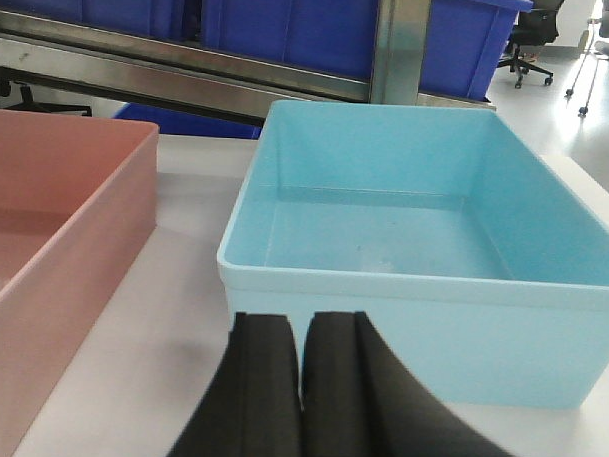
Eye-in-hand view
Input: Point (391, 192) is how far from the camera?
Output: 22.1 inches
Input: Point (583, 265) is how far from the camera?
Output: 12.6 inches
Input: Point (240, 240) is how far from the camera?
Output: 12.5 inches
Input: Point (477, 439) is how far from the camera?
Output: 2.7 inches
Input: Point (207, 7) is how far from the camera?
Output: 26.2 inches
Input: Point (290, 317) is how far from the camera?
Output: 10.9 inches
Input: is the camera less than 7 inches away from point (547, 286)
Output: no
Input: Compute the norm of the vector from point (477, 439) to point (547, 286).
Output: 8.4 inches
